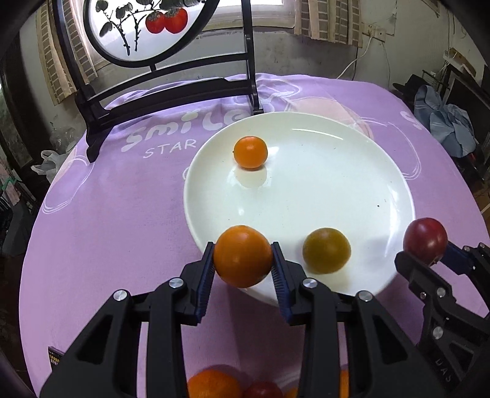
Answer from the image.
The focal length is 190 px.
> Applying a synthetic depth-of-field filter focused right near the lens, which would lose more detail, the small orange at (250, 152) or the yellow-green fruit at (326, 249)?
the small orange
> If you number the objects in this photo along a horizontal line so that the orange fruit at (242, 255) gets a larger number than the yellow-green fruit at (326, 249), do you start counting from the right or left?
right
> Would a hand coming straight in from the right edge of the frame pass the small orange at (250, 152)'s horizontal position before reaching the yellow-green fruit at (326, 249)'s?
no
